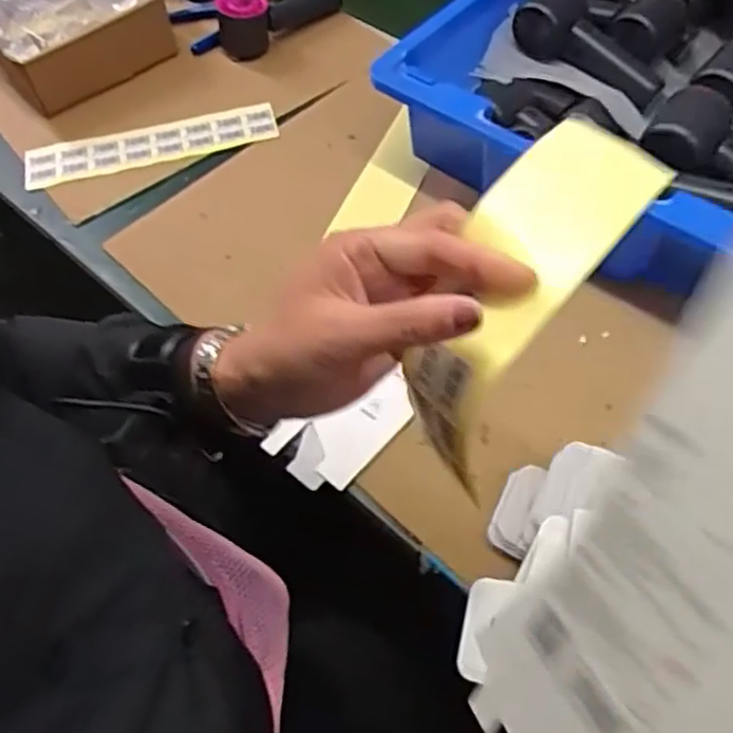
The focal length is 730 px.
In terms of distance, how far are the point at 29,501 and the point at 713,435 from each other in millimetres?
239

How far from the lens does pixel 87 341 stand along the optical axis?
0.43m

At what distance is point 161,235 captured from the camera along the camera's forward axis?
0.70 meters

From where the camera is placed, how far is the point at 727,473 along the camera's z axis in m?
0.20

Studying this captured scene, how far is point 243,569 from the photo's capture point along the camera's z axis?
55.3 centimetres

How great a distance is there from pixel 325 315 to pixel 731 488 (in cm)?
19.0

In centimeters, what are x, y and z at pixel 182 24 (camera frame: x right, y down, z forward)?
(-22.6, -41.9, 89.6)

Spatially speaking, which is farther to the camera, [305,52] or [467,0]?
[305,52]

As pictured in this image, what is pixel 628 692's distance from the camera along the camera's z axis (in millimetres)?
230

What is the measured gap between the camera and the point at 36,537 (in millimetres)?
263

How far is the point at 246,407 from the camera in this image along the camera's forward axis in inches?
14.87

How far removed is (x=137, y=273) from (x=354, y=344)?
41.9 centimetres

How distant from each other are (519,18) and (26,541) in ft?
2.15

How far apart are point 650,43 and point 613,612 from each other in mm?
623

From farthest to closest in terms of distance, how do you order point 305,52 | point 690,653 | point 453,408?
point 305,52
point 453,408
point 690,653

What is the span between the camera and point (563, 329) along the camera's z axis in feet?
2.02

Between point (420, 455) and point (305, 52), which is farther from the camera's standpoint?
point (305, 52)

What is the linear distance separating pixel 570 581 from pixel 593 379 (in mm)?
352

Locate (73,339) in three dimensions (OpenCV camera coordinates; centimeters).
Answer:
(-17.6, -1.6, 43.9)

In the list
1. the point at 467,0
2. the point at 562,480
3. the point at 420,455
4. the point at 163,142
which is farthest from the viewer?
the point at 163,142

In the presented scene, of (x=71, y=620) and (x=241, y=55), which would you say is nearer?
(x=71, y=620)

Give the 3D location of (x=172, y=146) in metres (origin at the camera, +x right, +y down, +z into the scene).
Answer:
(-0.205, -0.233, 0.774)

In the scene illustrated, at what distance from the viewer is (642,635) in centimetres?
22.5
